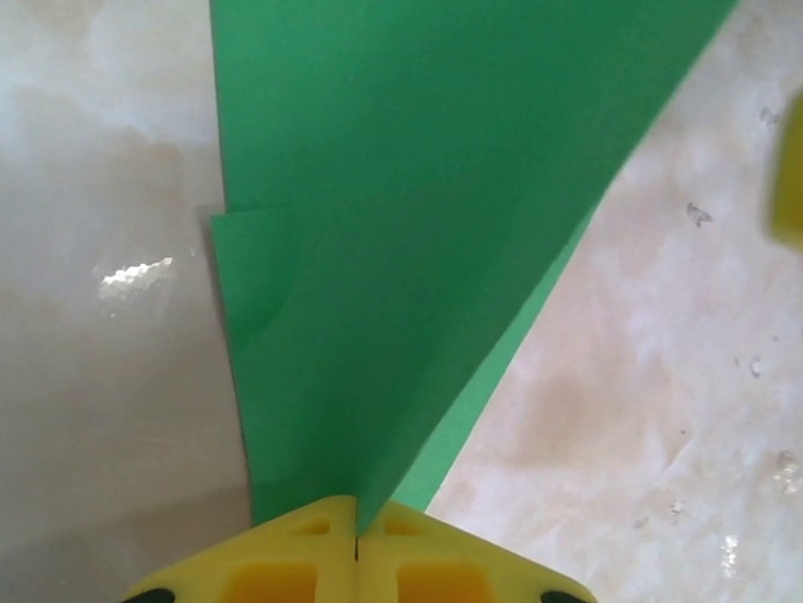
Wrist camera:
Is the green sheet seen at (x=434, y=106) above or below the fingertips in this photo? above
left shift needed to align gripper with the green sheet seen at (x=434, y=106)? no
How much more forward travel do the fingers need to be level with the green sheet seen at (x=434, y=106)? ~4.8 centimetres
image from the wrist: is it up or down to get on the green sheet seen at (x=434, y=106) up
